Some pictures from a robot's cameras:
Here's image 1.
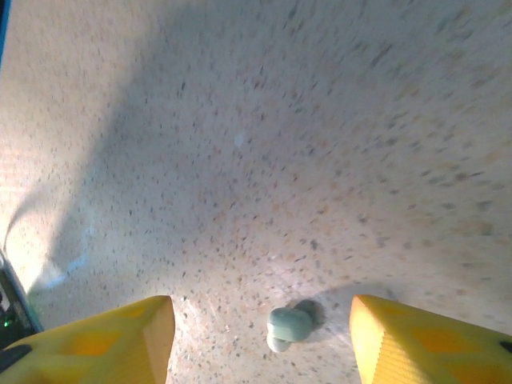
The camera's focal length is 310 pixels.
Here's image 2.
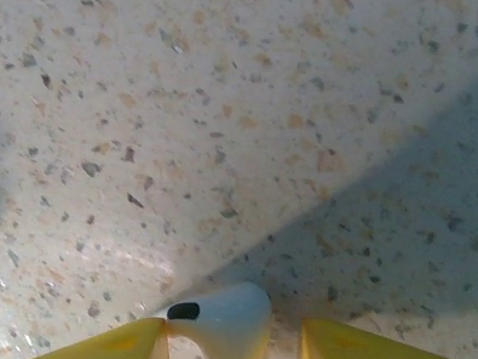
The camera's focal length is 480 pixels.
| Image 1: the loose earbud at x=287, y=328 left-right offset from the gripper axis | Right: 0.012 m. |
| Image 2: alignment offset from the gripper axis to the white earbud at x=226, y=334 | Left: 0.001 m, up: 0.005 m. |
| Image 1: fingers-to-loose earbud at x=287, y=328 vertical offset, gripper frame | Down: 0.048 m. |
